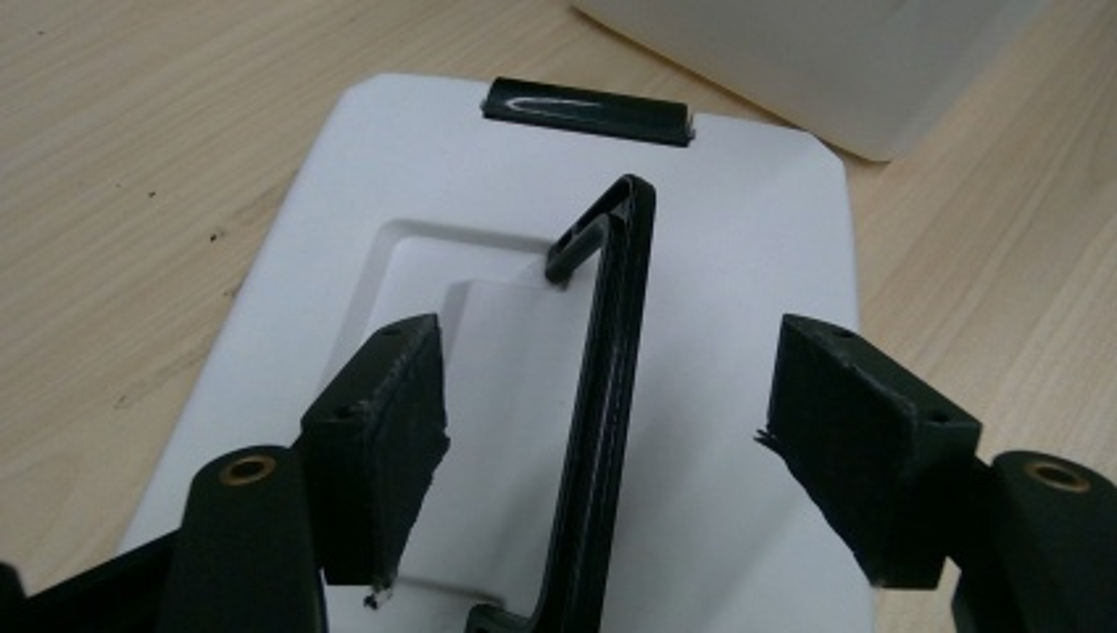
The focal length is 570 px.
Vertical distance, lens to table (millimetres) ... 172
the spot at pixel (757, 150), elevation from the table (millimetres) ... 29
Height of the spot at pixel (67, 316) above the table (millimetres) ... 0
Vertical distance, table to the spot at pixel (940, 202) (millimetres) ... 0
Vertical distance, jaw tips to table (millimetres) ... 66
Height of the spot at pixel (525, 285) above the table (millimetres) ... 24
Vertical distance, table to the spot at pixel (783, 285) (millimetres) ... 27
